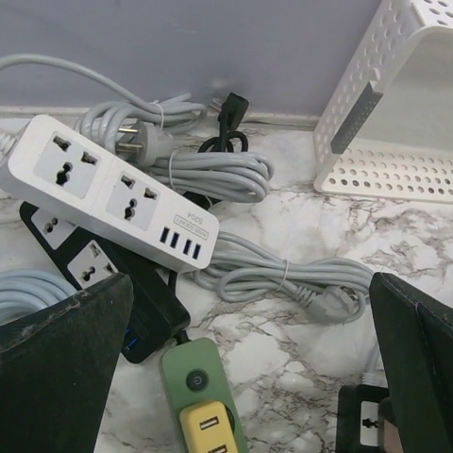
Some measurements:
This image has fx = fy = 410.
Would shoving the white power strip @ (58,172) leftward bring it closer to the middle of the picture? no
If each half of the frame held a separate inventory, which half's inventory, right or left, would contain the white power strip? left
